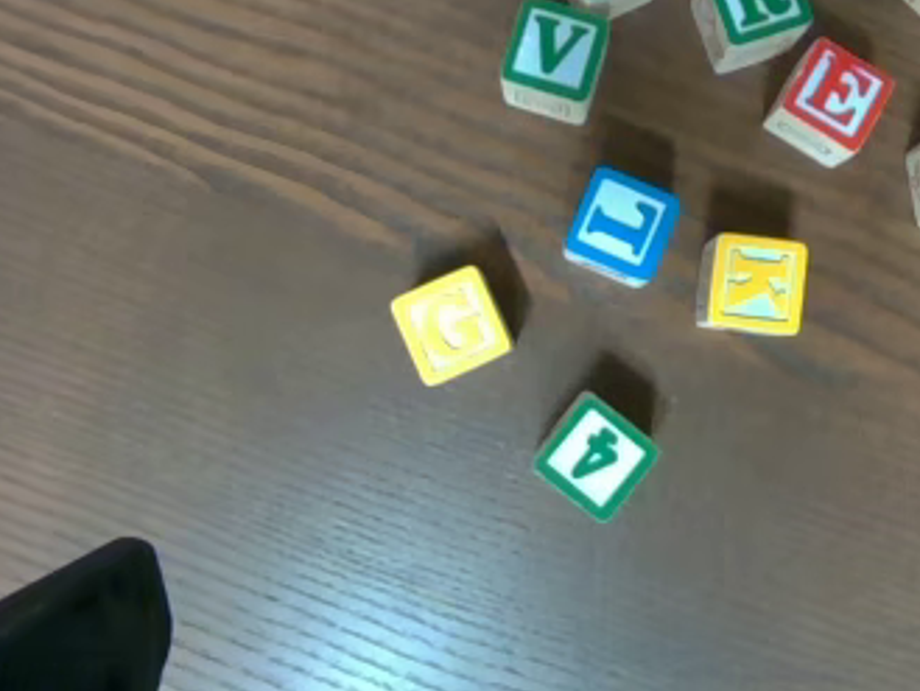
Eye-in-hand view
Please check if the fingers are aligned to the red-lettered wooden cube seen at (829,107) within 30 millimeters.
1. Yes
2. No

2.

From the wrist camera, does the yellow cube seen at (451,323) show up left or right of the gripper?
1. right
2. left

2.

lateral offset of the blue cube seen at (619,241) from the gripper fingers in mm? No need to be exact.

right: 8 millimeters

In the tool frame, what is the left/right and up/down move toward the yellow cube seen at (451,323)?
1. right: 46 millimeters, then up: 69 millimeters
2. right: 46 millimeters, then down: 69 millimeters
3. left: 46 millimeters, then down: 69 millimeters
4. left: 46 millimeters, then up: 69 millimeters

3.

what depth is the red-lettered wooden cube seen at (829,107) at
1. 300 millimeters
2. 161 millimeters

1.

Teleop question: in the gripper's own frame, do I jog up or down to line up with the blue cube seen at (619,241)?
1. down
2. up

1.

